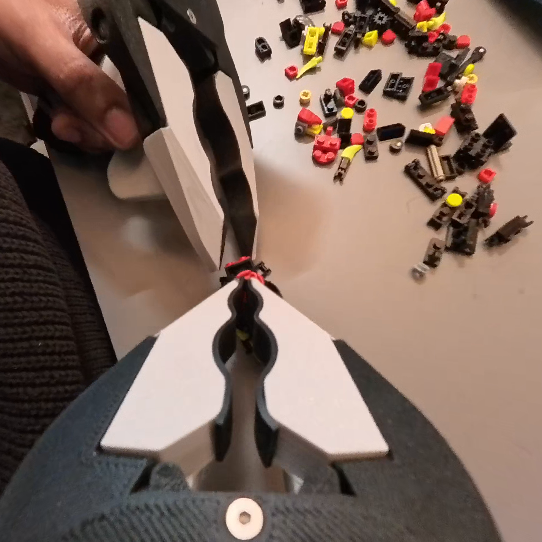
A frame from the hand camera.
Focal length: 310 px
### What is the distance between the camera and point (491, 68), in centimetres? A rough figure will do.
24 centimetres

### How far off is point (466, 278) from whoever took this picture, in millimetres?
188 millimetres

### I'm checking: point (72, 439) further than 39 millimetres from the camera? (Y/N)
Y

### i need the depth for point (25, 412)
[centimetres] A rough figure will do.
11 centimetres

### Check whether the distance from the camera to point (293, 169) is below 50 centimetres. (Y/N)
Y

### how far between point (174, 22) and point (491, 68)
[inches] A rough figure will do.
8 inches

